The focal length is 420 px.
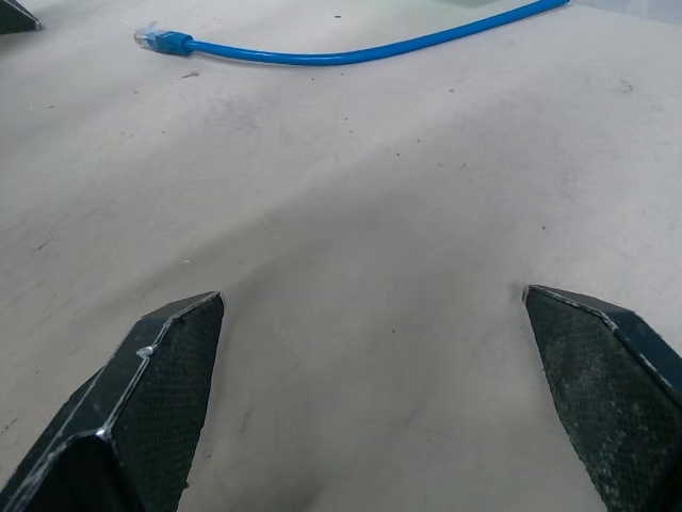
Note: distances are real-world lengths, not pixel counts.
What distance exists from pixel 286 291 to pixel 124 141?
110mm

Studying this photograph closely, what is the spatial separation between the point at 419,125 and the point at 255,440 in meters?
0.120

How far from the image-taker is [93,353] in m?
0.105

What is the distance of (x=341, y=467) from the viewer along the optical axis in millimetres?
85

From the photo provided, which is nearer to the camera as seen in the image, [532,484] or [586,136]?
[532,484]

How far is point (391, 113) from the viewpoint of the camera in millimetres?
162

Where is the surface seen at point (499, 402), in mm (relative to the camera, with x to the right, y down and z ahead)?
(36, 32, 92)

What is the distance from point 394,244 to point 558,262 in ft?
0.143

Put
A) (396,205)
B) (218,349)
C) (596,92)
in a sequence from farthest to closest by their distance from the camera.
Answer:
(596,92), (396,205), (218,349)

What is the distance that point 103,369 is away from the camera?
0.065m

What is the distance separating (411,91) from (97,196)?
127 millimetres

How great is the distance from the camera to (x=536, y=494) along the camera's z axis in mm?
80

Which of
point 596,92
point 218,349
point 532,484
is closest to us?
point 532,484

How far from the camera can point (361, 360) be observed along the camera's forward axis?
3.91 inches

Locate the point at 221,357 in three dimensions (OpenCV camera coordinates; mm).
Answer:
(-28, 25, 103)

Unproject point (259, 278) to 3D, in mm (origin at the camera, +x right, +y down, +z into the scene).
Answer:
(-21, 6, 117)

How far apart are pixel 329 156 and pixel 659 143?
0.355 ft

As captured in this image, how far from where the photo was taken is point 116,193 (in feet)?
0.491

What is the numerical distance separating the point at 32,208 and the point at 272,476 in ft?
0.427

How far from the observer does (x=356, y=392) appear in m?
0.095

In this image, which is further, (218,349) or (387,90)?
(387,90)

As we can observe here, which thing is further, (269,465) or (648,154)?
(648,154)

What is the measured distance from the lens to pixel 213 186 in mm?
146
